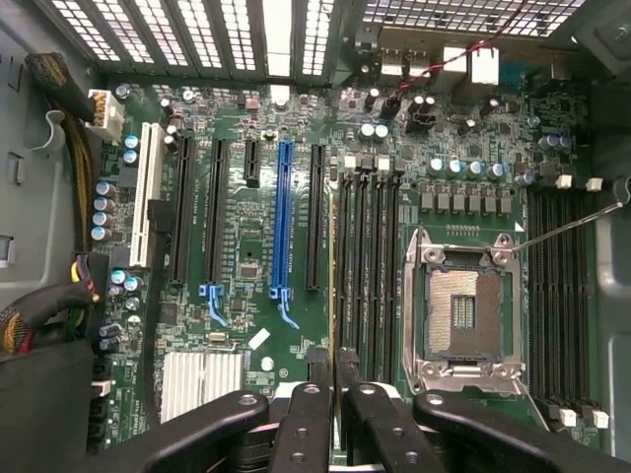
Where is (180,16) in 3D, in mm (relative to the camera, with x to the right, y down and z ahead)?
(-66, -112, 191)

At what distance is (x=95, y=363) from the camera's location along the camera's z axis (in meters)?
0.225

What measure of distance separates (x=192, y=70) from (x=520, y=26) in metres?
0.196

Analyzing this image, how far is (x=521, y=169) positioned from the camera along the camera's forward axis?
25.7 centimetres

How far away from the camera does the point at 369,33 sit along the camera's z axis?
0.229 metres

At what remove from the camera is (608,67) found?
216 mm

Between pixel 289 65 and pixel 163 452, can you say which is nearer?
pixel 163 452

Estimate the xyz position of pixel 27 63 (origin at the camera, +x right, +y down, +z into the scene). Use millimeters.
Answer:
(-130, -81, 174)

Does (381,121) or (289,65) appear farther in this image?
(381,121)

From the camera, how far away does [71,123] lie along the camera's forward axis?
8.11 inches

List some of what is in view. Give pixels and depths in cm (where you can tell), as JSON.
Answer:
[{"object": "empty processor socket", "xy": [464, 309], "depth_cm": 24.4}, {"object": "ram", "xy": [331, 277]}]

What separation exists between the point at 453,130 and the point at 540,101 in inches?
2.68

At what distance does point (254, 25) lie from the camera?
196 mm

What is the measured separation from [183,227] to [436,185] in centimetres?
16.1

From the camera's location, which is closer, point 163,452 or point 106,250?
point 163,452

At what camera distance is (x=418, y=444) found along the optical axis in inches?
3.15

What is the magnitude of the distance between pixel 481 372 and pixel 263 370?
5.22 inches

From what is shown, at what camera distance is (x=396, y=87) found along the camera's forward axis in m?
0.255
